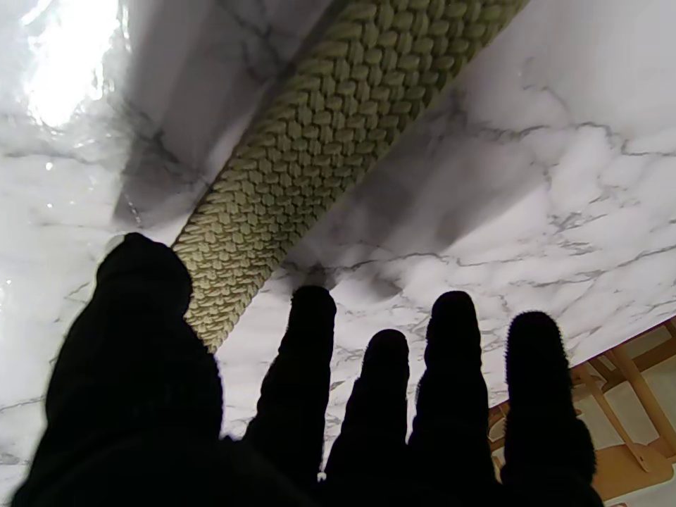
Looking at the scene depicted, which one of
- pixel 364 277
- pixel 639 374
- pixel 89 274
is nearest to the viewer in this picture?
pixel 89 274

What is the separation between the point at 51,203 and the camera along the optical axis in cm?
10.5

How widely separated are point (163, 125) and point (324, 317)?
7.5cm

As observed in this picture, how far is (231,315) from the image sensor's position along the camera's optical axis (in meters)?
0.133

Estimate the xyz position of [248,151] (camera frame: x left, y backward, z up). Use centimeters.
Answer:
(2.2, -10.0, 2.6)

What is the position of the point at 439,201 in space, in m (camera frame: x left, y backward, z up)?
(-0.038, -0.143, 0.019)

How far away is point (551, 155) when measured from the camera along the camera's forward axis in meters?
0.139

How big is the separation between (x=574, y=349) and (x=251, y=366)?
307 millimetres

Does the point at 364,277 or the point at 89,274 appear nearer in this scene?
the point at 89,274

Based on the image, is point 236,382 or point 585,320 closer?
point 236,382

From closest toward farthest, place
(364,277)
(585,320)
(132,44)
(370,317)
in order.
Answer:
(132,44) → (364,277) → (370,317) → (585,320)

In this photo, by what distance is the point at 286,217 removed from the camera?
0.366ft

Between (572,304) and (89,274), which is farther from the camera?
(572,304)

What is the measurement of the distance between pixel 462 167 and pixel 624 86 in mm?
58

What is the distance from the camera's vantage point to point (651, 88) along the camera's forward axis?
0.126m

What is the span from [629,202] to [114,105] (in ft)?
0.685

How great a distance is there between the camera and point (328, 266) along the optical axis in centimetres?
15.6

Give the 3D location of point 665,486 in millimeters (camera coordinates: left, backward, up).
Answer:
(-413, -443, -292)

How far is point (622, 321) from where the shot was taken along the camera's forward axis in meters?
0.317

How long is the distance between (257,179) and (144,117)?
29mm

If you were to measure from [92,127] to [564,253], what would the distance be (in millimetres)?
209

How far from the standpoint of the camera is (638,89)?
12.6 cm

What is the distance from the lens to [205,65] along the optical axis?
3.50 inches
